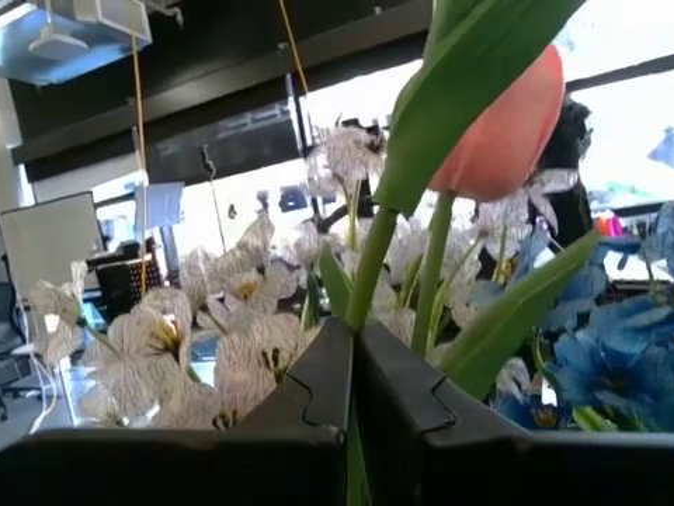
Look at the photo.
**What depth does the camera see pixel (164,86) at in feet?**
12.2 feet.

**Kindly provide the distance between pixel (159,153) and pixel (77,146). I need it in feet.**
2.9 feet.

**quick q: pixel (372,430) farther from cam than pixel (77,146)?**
No.

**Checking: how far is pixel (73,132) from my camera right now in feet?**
13.4 feet.

